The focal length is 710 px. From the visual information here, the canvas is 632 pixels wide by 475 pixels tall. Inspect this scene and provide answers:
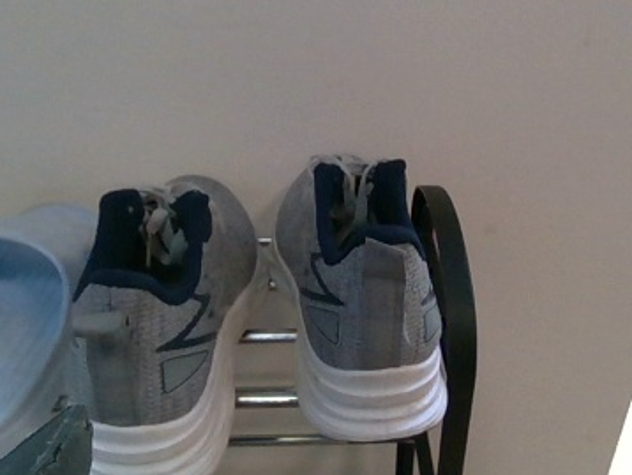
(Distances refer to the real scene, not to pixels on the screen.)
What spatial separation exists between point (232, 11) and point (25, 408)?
0.945ft

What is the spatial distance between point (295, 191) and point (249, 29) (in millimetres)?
121

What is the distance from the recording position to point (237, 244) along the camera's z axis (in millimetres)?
455

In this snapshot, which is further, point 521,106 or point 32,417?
point 521,106

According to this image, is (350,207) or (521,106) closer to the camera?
(350,207)

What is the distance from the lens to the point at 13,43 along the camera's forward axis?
0.495 meters

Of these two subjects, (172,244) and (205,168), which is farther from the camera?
(205,168)

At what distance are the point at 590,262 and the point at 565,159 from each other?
3.99 inches

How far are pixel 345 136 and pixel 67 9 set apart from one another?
21.0 centimetres

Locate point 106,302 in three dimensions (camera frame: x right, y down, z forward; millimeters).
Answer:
(-98, 31, 329)

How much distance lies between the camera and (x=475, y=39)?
501 millimetres

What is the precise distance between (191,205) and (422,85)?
0.202m

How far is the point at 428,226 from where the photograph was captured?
0.405 m

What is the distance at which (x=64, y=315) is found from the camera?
42.6cm

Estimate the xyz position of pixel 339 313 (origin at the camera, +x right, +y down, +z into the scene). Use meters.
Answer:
(0.012, 0.039, 0.354)

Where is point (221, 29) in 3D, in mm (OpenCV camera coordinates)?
(-65, -143, 492)

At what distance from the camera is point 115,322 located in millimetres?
328

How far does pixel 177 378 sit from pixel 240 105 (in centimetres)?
23.4

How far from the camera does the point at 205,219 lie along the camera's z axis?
16.48 inches

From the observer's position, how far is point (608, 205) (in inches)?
22.37

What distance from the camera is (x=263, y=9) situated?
19.19 inches
